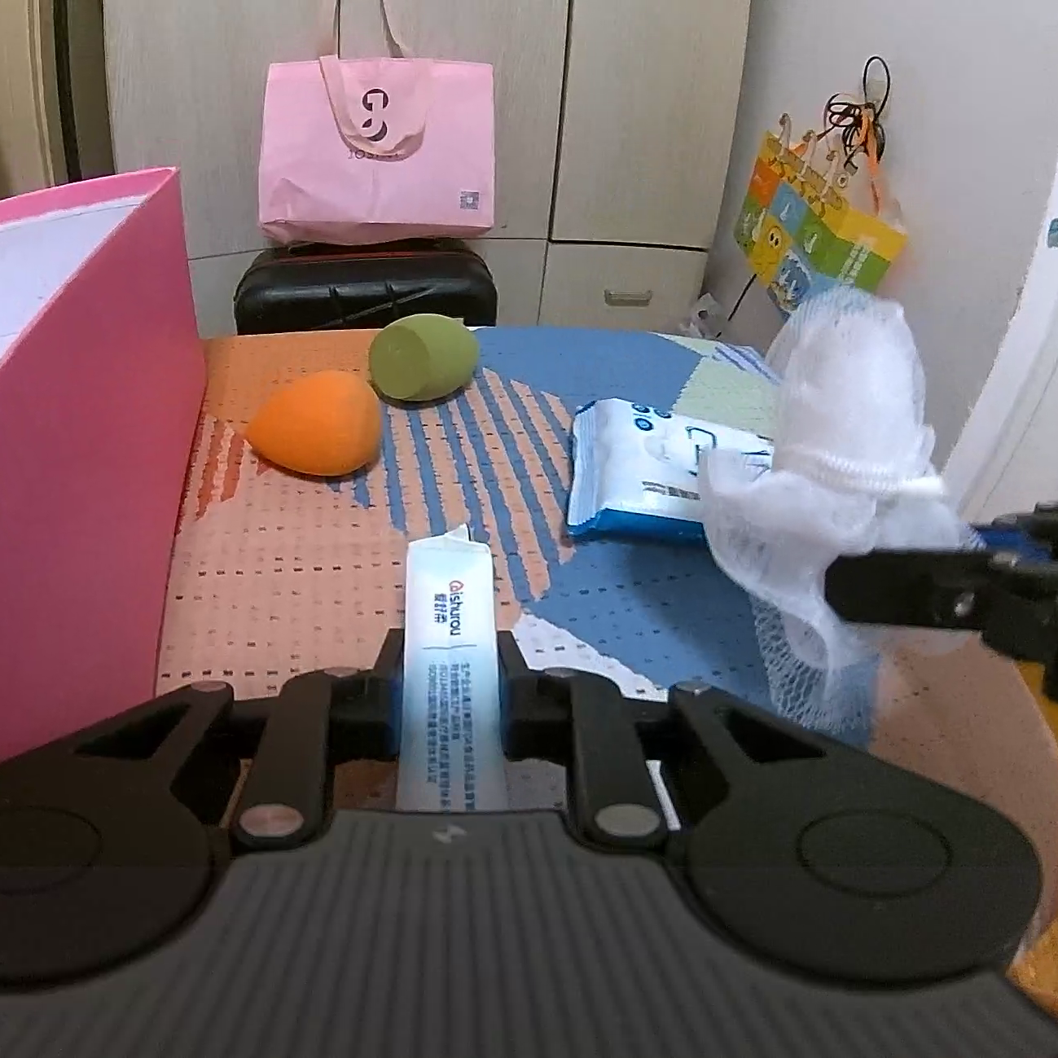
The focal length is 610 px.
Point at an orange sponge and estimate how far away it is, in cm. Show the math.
Location: (322, 424)
Edge pixels: (250, 423), (381, 423)
Apparent span = 381 − 250 = 131 px
Actual span ≈ 5.0 cm
Distance = focal length × actual span / apparent span = 610 × 5.0 / 131 = 23.3 cm
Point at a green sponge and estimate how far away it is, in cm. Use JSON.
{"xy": [427, 354], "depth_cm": 25.6}
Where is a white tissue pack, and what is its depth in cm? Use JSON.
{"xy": [634, 454], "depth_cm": 21.1}
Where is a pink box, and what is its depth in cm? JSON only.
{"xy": [1, 623], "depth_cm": 7.7}
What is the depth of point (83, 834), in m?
0.051
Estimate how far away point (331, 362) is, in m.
0.300
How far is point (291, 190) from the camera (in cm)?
69.4
